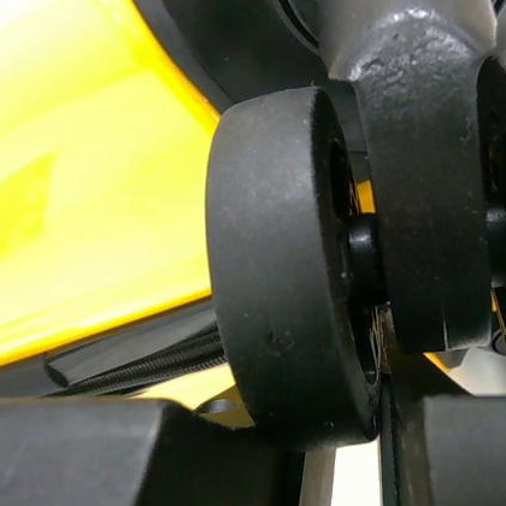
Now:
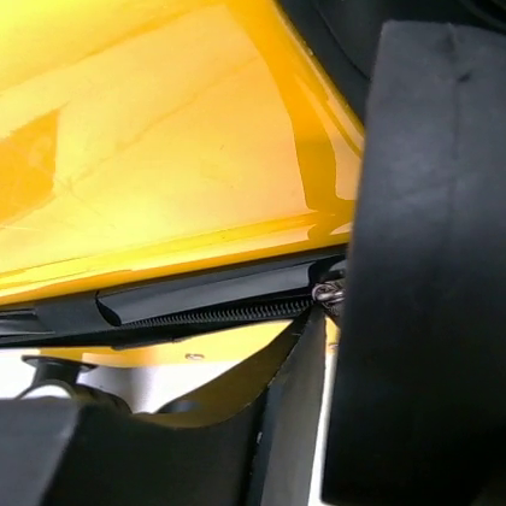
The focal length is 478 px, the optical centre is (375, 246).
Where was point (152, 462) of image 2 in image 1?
on the gripper
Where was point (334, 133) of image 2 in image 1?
hidden
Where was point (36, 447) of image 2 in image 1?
on the gripper
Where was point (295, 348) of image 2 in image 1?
on the gripper
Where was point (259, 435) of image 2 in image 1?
on the gripper
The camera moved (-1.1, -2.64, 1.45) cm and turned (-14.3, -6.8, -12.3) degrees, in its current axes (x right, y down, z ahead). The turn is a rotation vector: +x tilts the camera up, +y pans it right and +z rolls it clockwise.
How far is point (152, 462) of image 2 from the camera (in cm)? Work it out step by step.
Same point in image 1: it moves with the camera, so can't triangulate
Estimated depth ≈ 4.4 cm
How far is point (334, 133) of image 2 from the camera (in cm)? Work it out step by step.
Same point in image 1: hidden, so can't triangulate
Estimated depth ≈ 11.1 cm
